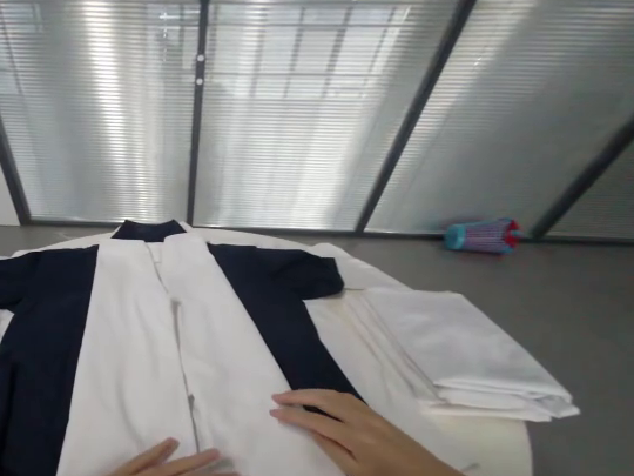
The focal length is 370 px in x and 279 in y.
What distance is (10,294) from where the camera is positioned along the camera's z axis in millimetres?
456

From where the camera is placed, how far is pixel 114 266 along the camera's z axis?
1.913ft

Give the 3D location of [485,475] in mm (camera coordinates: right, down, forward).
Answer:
(153, 296, 398)

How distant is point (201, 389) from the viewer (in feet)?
1.228

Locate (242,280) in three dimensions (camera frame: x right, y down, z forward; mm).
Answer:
(-123, 97, 659)

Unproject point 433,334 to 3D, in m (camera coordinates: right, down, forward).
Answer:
(0.128, 0.149, 0.497)

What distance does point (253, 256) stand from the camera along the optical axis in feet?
2.366

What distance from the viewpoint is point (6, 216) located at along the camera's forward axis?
6.235ft

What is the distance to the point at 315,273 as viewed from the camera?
70.7 cm

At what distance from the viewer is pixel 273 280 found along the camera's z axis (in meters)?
0.670

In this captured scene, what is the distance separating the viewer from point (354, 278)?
2.380ft

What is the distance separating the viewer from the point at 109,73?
136.71 inches
